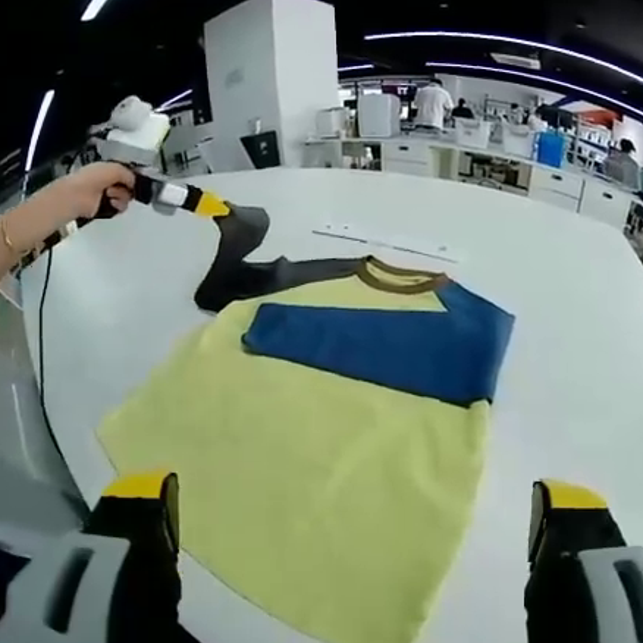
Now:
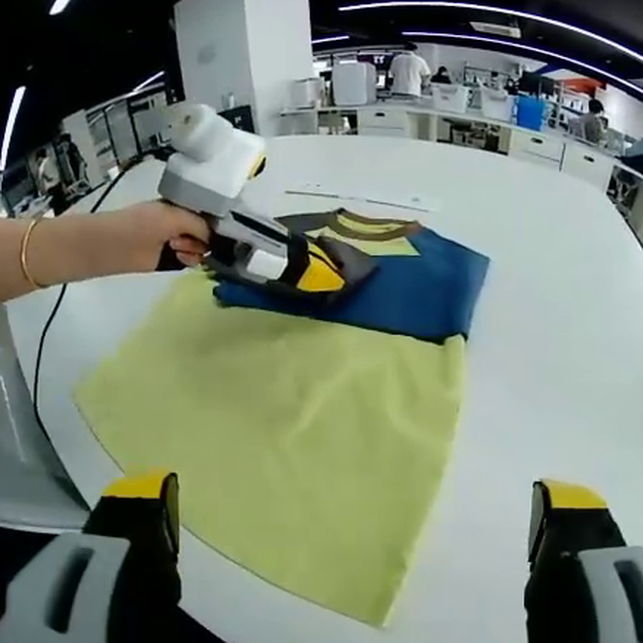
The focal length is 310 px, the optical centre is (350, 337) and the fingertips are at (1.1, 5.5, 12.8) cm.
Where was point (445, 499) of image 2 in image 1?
[463, 558]
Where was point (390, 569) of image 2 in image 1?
[408, 620]
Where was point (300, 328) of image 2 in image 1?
[327, 383]
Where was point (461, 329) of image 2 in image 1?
[486, 394]
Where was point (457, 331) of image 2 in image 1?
[482, 395]
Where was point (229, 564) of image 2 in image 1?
[251, 606]
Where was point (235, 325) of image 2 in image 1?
[262, 374]
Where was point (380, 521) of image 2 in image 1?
[401, 577]
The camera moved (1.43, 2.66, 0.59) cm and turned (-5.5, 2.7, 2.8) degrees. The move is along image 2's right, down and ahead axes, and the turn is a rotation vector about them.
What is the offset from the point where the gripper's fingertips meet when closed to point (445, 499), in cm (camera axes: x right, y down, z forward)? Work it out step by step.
In image 1: (463, 558)
Lens distortion: too large to triangulate
Estimated depth ≈ 17.7 cm
Right of the camera ≈ 6.2 cm
Down from the camera ≈ 10.7 cm
From the fingertips = (right, down, depth) − fingertips = (6.2, 10.7, 17.7) − (1.1, 5.5, 12.8) = (5.1, 5.2, 4.9) cm
Between the fingers? no
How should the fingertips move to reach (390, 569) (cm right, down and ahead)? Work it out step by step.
In image 1: (408, 620)
Lens distortion: too large to triangulate
Estimated depth ≈ 14.8 cm
Right of the camera ≈ 2.4 cm
Down from the camera ≈ 14.0 cm
From the fingertips = (right, down, depth) − fingertips = (2.4, 14.0, 14.8) − (1.1, 5.5, 12.8) = (1.3, 8.5, 2.0) cm
Between the fingers? no
